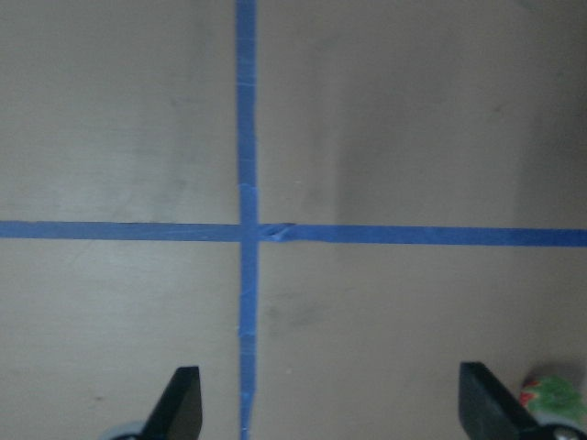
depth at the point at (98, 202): 22.6cm
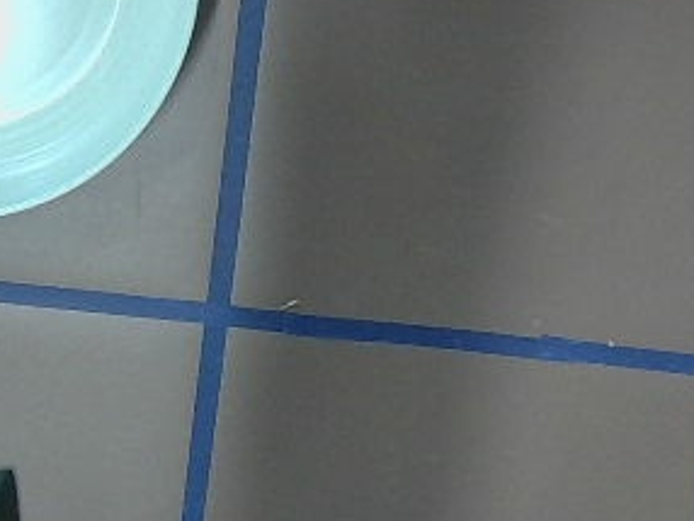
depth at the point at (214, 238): 45.8cm
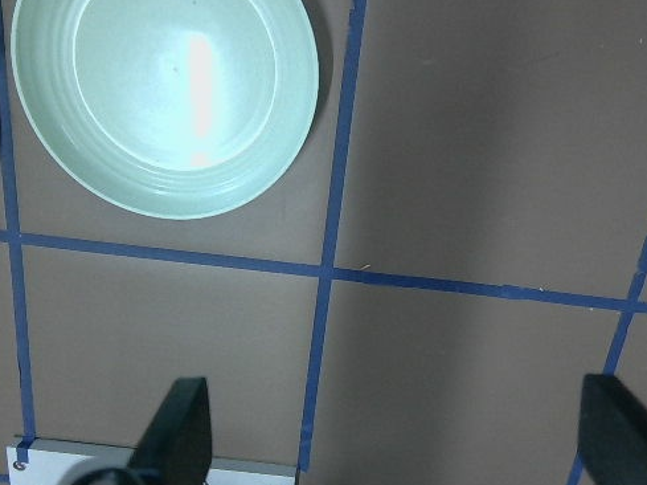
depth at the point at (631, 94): 41.1cm
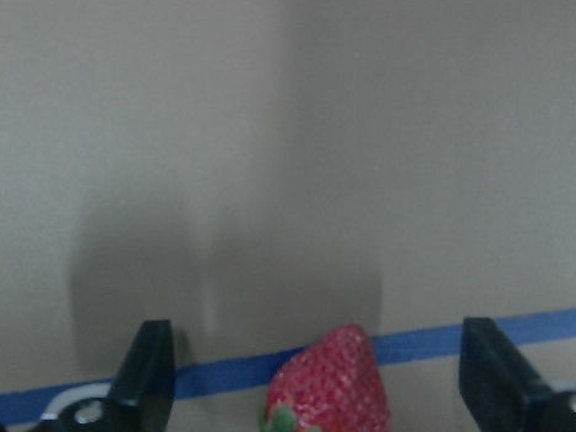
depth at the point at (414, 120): 14.8cm
